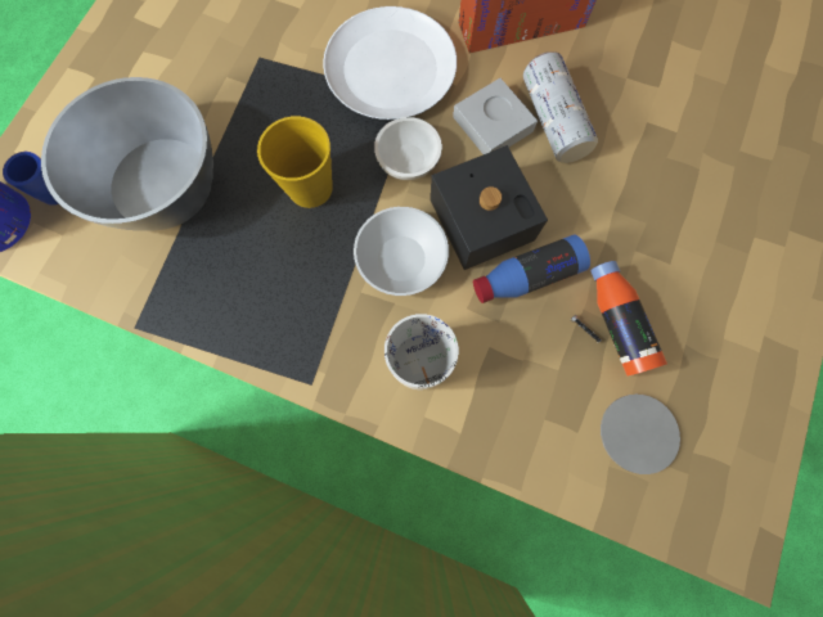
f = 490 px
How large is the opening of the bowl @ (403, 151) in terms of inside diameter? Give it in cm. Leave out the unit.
7
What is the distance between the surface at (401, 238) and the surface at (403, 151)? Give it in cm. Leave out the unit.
12
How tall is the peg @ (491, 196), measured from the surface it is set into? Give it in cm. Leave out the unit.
1
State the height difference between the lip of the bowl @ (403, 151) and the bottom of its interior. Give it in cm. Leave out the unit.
3
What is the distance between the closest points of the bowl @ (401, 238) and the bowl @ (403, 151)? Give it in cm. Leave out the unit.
4
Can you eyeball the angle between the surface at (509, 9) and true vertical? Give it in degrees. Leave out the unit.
0
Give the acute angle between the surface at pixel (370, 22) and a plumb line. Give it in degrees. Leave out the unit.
63
